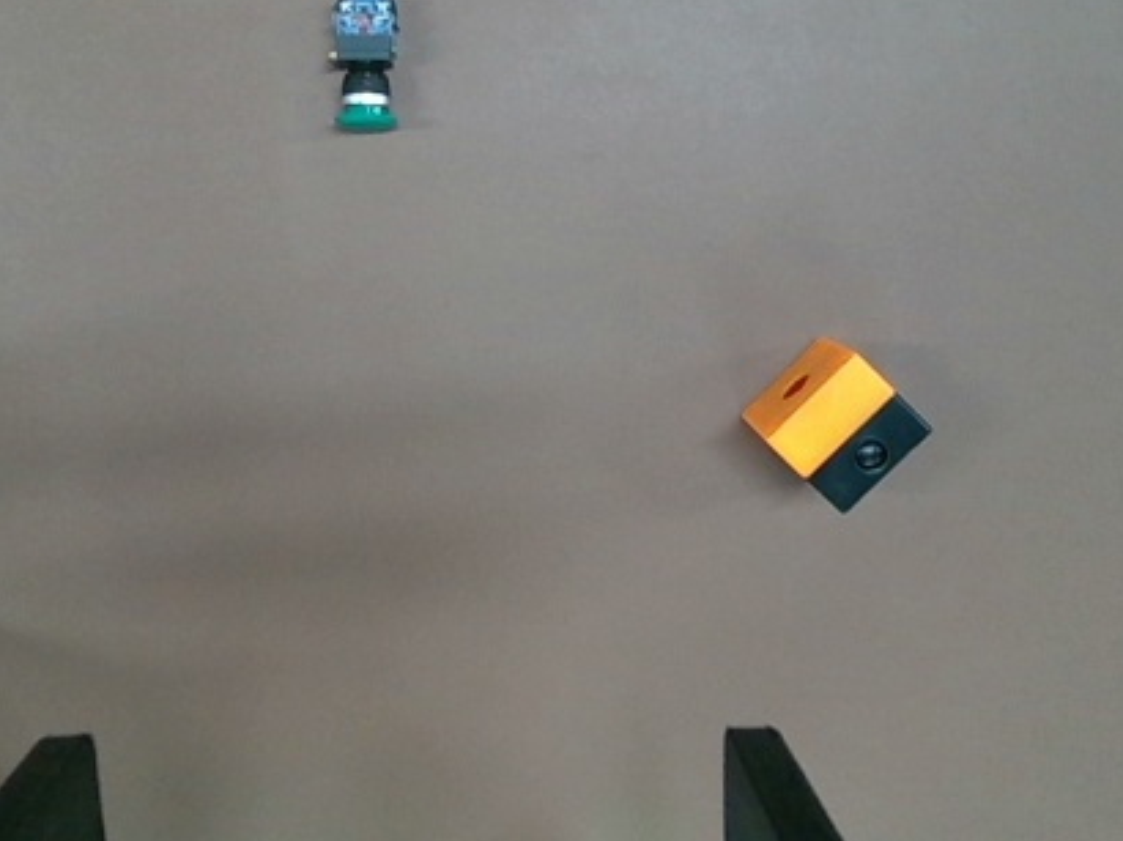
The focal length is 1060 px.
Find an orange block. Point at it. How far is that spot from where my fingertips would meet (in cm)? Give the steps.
Where the fingertips would meet: pixel (413, 749), depth ≈ 16.4 cm
Orange block: pixel (820, 401), depth ≈ 60.1 cm
Forward = object depth - fingertip depth = 60.1 - 16.4 = 43.7 cm
Right of the fingertips ≈ 20.2 cm
Down from the fingertips ≈ -3.8 cm
Straight-line distance = √(forward² + right² + down²) = √(43.7² + 20.2² + (-3.8)²) = 48.3 cm
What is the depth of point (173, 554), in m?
0.71
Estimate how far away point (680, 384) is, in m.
0.68
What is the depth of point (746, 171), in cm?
65.8
